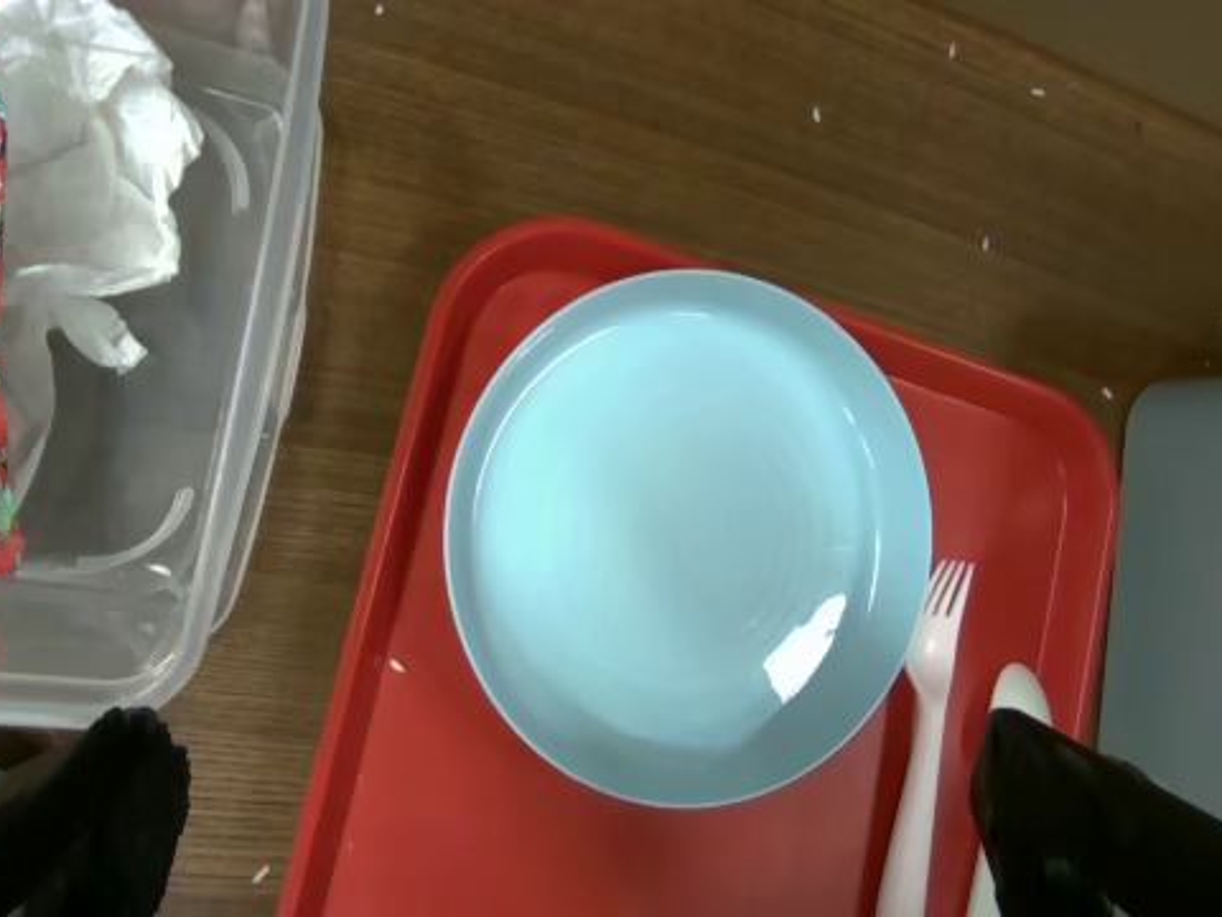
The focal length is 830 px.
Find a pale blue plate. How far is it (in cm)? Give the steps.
Pixel: (688, 538)
Endpoints: (688, 271), (688, 806)
Span in the image = 806 - 271 = 535 px
Physical span ≈ 18.6 cm
Depth = focal length · physical span / span in the image = 830 · 18.6 / 535 = 28.9 cm
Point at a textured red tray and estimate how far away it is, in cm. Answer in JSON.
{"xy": [451, 829], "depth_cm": 27.7}
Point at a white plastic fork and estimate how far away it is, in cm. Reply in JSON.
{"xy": [930, 658], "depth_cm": 32.7}
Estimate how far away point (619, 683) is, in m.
0.292
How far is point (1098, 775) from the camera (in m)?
0.075
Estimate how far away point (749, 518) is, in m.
0.310
